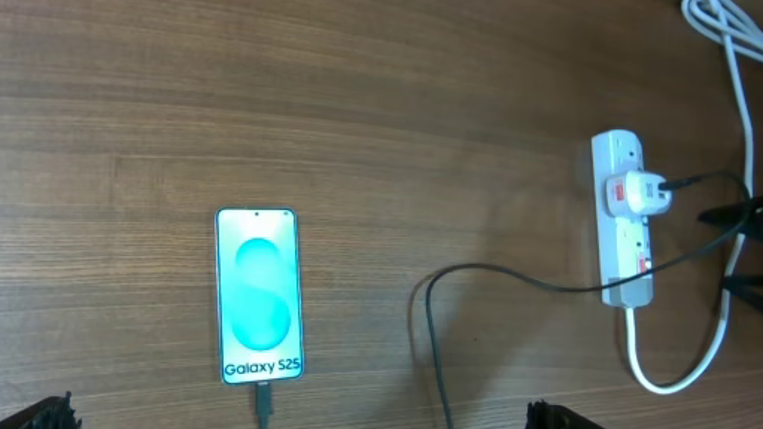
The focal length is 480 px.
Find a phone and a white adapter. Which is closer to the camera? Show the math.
Phone: at (258, 256), depth: about 41.2 cm
White adapter: at (626, 203), depth: about 52.2 cm
Compare the depths: 41.2 < 52.2
Closer: phone
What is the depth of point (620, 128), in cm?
60.0
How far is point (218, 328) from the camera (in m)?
0.401
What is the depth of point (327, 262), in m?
0.442
